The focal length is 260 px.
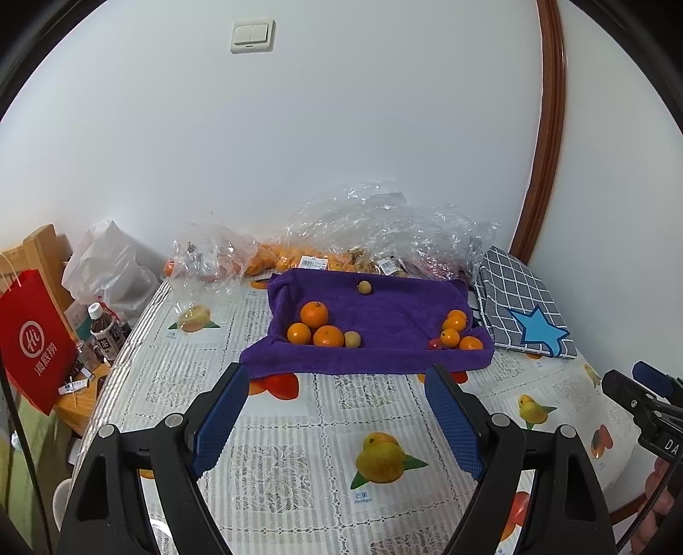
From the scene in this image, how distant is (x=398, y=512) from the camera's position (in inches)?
7.23

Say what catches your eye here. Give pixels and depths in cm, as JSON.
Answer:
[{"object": "small tan longan", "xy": [353, 339], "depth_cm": 36.3}, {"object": "purple towel-lined tray", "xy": [384, 324], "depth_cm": 43.1}]

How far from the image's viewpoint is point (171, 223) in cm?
54.1

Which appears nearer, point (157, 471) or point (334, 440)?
point (157, 471)

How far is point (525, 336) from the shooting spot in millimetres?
402

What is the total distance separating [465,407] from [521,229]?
0.827 m

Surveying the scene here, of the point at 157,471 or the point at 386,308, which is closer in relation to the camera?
the point at 157,471

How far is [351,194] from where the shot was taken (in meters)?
0.567

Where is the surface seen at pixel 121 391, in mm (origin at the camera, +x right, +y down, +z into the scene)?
(-289, 128, 246)

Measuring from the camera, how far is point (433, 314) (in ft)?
1.534

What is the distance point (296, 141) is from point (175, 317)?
1.404 ft

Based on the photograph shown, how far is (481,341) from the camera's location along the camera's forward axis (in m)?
0.378

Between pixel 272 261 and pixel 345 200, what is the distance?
21.2 centimetres

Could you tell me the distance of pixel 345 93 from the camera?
17.37 inches

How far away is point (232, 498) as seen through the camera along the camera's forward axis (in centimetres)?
17.9

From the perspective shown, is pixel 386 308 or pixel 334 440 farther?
pixel 386 308

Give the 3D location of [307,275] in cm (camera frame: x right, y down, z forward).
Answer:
(-5.7, -3.8, 48.9)

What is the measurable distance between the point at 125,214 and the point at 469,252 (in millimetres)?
847
